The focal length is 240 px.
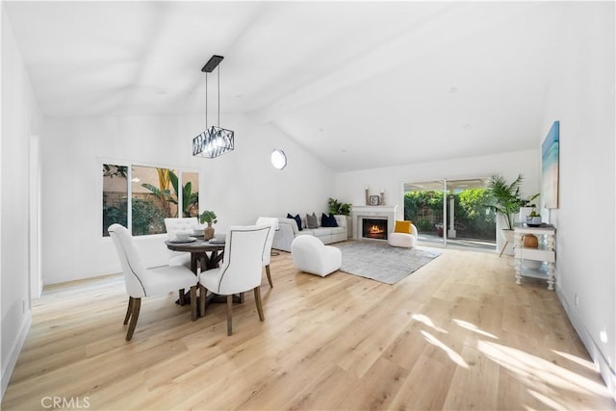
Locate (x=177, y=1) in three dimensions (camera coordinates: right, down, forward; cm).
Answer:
(-95, -149, 175)

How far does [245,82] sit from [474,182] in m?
5.95

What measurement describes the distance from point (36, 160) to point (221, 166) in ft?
9.55

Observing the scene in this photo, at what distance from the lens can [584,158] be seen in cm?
211

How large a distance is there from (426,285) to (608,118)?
255 centimetres

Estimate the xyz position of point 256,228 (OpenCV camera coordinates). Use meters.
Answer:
(-0.48, 0.21, 2.23)

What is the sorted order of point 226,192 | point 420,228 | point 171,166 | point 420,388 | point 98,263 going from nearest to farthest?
point 420,388
point 98,263
point 171,166
point 226,192
point 420,228

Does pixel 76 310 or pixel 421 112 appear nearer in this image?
pixel 76 310

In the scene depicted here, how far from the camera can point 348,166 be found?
819cm

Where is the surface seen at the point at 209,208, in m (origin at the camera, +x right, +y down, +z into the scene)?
(-2.17, 0.06, 5.28)

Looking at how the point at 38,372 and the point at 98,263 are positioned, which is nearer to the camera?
the point at 38,372

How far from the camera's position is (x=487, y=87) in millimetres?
3904

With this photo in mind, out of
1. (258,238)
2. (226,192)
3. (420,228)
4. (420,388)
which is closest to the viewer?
(420,388)

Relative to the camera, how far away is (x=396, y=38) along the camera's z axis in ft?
9.90

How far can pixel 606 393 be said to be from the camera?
4.97ft

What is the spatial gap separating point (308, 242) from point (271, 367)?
2.28 meters

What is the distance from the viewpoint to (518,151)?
5559 millimetres

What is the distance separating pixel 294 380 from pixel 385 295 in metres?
1.84

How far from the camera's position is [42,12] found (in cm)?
151

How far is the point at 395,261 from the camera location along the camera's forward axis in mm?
4832

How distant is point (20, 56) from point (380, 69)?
3.79 meters

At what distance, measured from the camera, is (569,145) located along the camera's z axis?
2.60 m

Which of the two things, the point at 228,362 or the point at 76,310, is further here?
the point at 76,310
